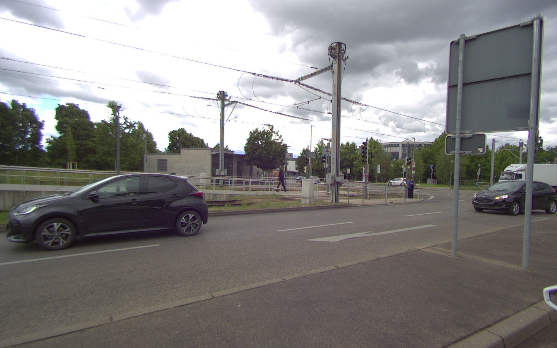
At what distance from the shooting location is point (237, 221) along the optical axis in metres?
8.75

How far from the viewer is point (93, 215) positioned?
5.84m

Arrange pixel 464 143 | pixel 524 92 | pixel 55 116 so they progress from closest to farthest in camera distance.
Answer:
pixel 524 92 → pixel 464 143 → pixel 55 116

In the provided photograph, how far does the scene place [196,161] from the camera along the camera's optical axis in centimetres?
3087

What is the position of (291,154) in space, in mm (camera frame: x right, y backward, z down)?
(1050, -28878, -2142)

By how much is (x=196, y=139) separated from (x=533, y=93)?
62.1 meters

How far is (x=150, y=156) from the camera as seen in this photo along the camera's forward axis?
32469 millimetres

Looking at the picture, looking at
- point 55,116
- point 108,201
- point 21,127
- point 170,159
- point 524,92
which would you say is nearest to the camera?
point 524,92

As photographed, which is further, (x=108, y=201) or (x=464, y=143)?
(x=108, y=201)

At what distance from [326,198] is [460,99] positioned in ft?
40.0

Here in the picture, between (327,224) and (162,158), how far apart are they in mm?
28053

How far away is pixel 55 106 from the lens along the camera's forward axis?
36235 millimetres

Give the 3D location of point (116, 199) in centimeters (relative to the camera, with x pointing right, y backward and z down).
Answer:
(-351, -610, 49)

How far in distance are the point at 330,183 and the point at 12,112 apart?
36.7 meters

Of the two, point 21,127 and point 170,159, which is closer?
point 170,159

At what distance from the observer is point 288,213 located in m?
10.6

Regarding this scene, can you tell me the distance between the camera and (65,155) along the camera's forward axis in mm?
35799

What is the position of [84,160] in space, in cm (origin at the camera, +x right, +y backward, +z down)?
(-2368, -3444, -176)

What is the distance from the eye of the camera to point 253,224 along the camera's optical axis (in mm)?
8250

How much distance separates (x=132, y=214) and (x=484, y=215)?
11984 mm

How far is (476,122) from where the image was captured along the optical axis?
15.8ft

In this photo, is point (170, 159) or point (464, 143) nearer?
point (464, 143)

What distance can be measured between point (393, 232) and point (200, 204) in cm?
501
